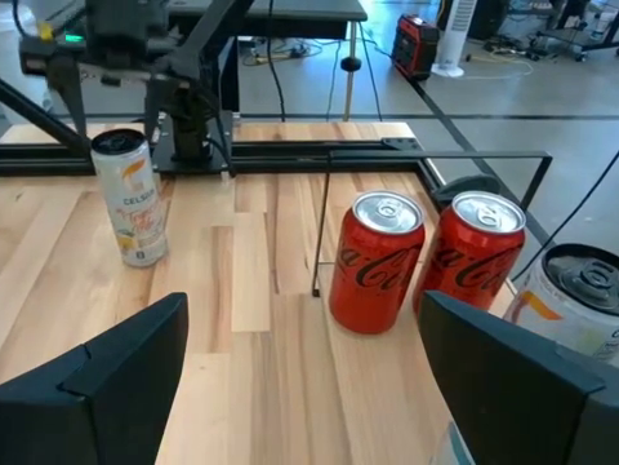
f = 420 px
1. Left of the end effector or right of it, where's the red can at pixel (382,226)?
Right.
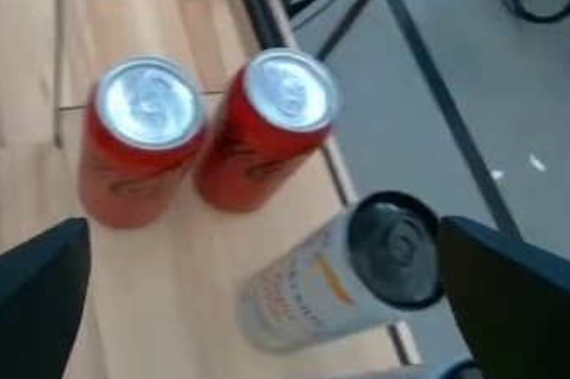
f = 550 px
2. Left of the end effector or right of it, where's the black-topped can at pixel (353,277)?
Right.
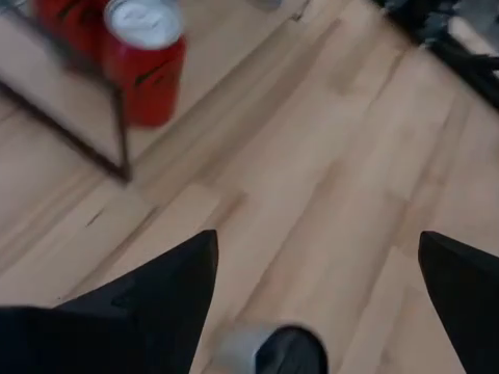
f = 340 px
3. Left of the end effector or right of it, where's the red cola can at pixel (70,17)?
Left.
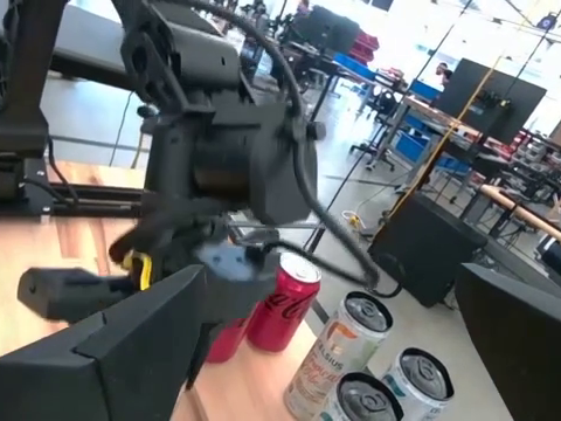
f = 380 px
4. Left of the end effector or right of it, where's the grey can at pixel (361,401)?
Right.
